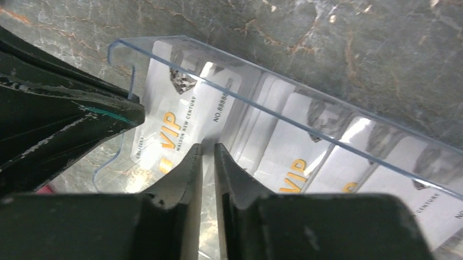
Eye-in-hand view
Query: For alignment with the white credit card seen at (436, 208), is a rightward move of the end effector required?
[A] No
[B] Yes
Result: [B]
